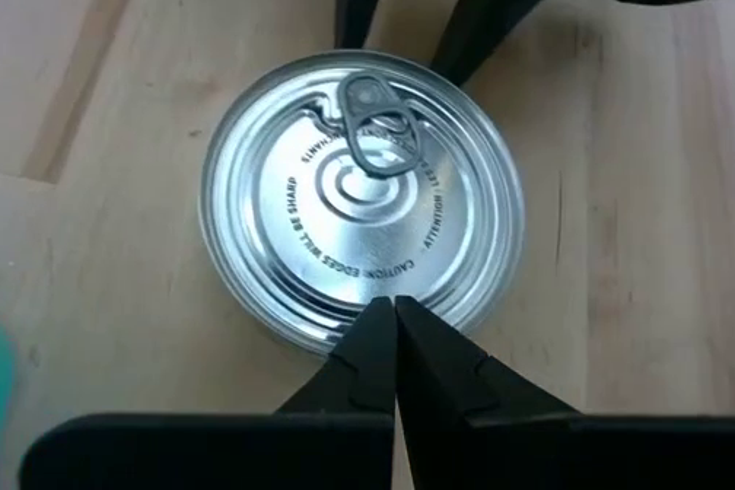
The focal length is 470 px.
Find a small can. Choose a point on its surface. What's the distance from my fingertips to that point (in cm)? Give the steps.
Where the fingertips would meet: at (395, 314), depth ≈ 11.0 cm
Small can: at (362, 204), depth ≈ 12.2 cm
Ahead = object depth − fingertip depth = 12.2 − 11.0 = 1.2 cm
Right of the fingertips ≈ -0.7 cm
Down from the fingertips ≈ -2.6 cm
Straight-line distance = √(ahead² + right² + down²) = √(1.2² + (-0.7)² + (-2.6)²) = 2.9 cm
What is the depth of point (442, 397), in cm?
6.6
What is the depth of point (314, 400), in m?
0.061
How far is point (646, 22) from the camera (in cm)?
21.0
